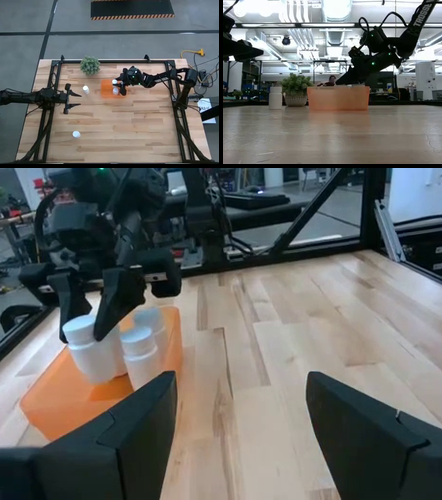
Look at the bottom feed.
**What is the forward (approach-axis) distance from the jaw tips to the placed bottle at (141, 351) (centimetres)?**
20.8 centimetres forward.

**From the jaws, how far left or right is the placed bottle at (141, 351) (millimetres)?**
Approximately 89 millimetres to the left.

